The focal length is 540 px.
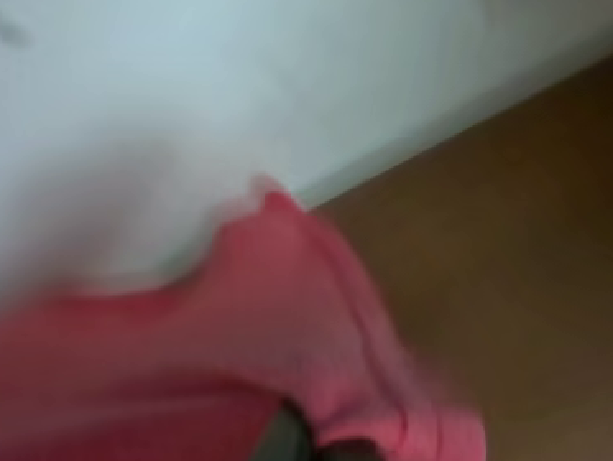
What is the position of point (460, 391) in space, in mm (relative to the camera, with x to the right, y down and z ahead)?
(134, 139, 463)

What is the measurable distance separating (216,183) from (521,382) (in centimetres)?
34.8

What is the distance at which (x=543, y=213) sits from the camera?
510 millimetres

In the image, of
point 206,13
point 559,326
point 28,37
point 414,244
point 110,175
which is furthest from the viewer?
point 414,244

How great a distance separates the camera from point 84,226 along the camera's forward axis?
21.38 inches

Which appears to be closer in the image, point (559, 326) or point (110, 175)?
point (559, 326)

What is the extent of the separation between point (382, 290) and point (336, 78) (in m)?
0.210

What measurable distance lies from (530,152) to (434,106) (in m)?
0.115

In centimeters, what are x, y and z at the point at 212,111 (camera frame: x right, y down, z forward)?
(-8.5, -10.8, 48.4)

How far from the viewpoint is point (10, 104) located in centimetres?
40.7

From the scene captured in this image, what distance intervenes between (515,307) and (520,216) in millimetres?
92

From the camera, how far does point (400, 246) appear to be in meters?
0.540

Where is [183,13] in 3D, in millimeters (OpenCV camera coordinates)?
(-93, -163, 399)

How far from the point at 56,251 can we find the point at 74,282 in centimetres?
6.3

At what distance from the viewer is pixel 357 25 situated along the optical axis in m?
0.466

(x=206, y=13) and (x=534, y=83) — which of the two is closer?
(x=206, y=13)

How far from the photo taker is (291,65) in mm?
475

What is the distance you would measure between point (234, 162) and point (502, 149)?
0.917ft

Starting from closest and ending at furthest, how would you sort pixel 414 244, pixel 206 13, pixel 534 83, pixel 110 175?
1. pixel 206 13
2. pixel 110 175
3. pixel 414 244
4. pixel 534 83

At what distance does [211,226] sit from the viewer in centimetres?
61.9

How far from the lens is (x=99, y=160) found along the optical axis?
0.482 m

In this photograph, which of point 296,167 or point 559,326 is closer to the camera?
point 559,326

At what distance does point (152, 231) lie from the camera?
58.5 centimetres
